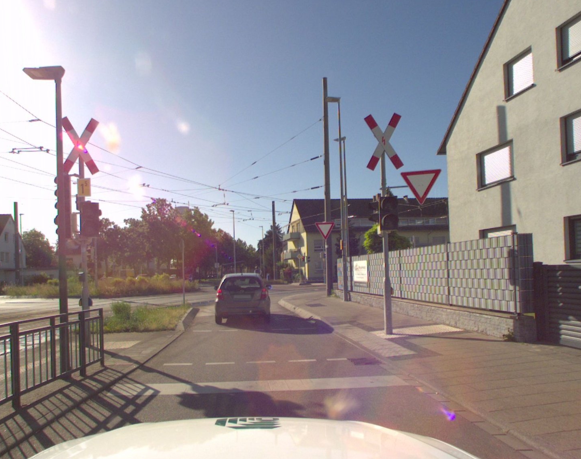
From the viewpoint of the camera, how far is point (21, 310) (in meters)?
16.6

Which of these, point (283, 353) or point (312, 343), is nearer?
point (283, 353)

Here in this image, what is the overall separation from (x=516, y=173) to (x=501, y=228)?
2.02 meters

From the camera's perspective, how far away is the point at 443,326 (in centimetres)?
933

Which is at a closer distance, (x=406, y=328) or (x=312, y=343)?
(x=312, y=343)

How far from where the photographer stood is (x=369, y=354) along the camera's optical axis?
23.6 ft

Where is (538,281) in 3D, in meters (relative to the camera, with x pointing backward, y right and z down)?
(-7.50, 4.31, 0.95)

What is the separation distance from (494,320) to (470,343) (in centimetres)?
91

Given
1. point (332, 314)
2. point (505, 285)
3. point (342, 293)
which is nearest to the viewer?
point (505, 285)

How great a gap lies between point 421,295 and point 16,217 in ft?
161

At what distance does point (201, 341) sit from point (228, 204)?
16355 millimetres

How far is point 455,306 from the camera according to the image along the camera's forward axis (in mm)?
9440

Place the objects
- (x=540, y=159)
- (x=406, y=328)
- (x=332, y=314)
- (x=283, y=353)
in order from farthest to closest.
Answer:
(x=540, y=159)
(x=332, y=314)
(x=406, y=328)
(x=283, y=353)

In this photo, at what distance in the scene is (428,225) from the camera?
57.1 metres

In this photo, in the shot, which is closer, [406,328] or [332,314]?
[406,328]

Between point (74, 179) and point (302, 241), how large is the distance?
1859 inches

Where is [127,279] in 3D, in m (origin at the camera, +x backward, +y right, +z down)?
(-26.86, -11.90, 3.56)

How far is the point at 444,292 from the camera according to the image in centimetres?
982

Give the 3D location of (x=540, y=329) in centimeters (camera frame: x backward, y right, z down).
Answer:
(-739, 433, 178)

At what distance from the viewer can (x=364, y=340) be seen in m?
8.38

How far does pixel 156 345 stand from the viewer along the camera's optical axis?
25.7 ft

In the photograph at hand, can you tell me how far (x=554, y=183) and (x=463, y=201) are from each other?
4.06 m

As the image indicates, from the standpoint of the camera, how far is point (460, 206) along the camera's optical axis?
17.5 metres
